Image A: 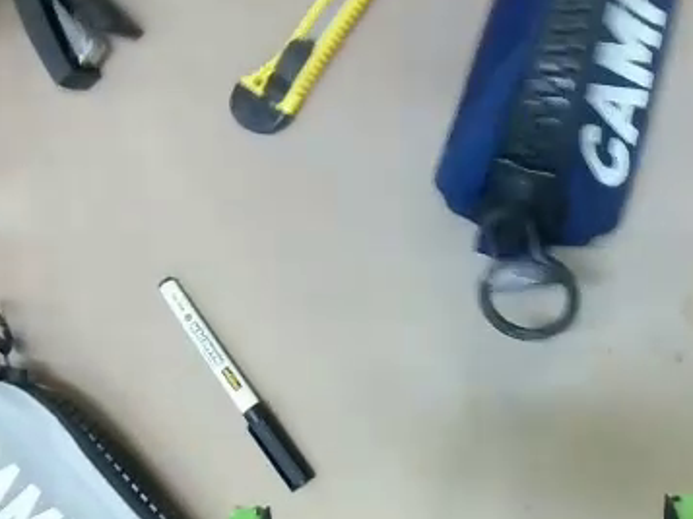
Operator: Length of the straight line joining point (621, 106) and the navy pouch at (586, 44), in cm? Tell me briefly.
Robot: I'd say 5.7 centimeters.
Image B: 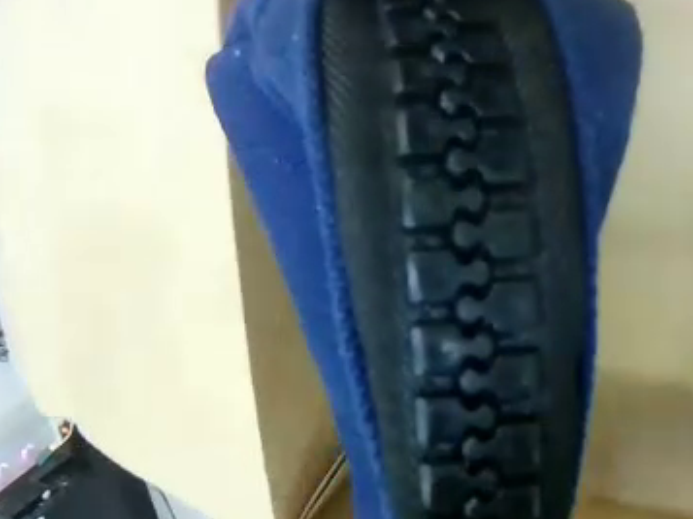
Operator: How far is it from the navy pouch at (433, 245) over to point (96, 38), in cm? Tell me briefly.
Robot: Approximately 23.4 centimeters.
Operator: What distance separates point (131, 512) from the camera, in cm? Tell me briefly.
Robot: Around 191.8 centimeters.
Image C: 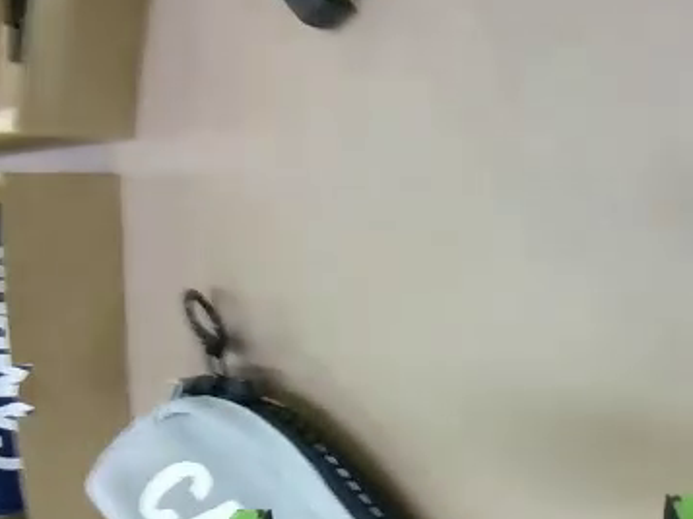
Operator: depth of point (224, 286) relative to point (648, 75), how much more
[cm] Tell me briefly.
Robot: 12.1 centimeters.
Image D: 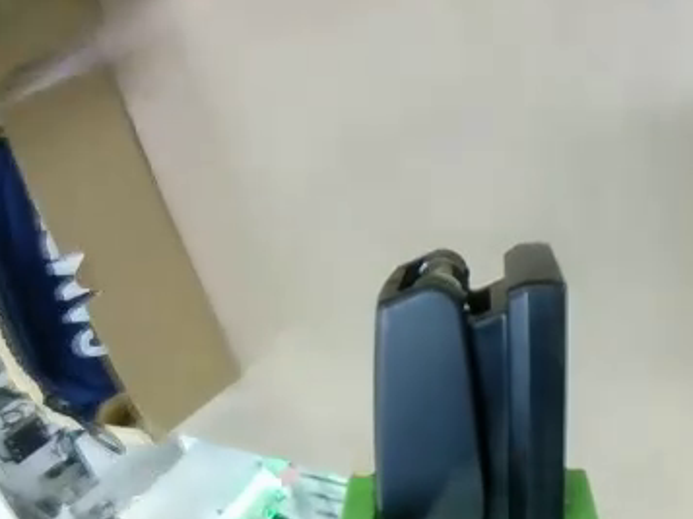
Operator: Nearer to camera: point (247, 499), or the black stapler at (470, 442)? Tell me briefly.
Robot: the black stapler at (470, 442)
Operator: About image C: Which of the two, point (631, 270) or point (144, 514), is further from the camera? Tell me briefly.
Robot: The farther one is point (144, 514).
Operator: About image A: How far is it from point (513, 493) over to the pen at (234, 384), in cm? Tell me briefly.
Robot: About 16.0 centimeters, straight-line.
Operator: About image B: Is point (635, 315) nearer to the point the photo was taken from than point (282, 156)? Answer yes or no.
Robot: No.
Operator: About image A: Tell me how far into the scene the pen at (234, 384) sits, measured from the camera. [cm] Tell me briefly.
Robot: 37.5 centimeters.
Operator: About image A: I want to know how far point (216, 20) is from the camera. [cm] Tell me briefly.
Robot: I'd estimate 38.7 centimeters.
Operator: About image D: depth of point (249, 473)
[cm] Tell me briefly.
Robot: Roughly 78.6 centimeters.
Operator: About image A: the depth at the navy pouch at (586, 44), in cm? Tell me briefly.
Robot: Close to 23.3 centimeters.
